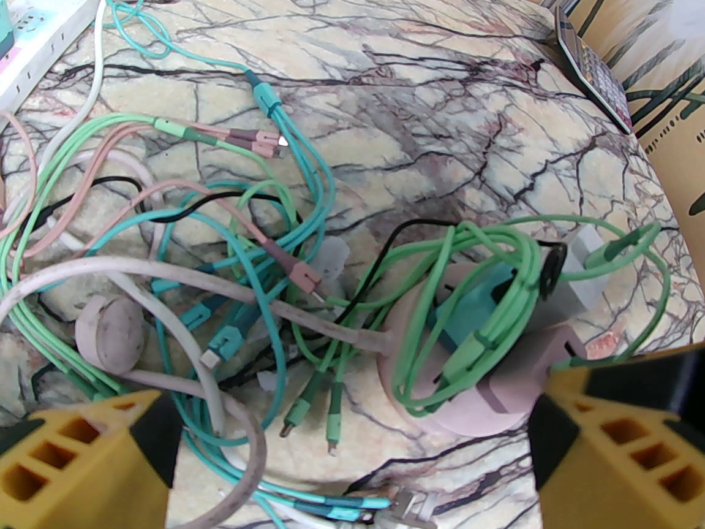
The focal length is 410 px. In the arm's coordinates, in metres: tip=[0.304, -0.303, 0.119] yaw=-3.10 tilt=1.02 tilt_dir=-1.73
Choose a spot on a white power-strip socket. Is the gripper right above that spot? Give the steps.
White power-strip socket: pixel (50, 15)
Where the gripper would land: (270, 418)
Gap right in the image ~ -0.201 m
Gap up in the image ~ 0.228 m
Image right, in the arm's axes = (cos(yaw), sin(yaw)) = (cos(-3.10), sin(-3.10)) = (-0.999, -0.042)
Image up, in the arm's axes = (-sin(yaw), cos(yaw)) = (0.042, -0.999)
Move = gap right * image right + gap up * image up = -0.201 * (-0.999, -0.042) + 0.228 * (0.042, -0.999) = (0.210, -0.219) m
New position = tip + move = (0.304, -0.303) + (0.210, -0.219) = (0.514, -0.522) m
Length of the move = sqrt(0.210**2 + (-0.219)**2) = 0.303 m
Lined up (within 0.02 m)? 0.303 >= 0.02, so no
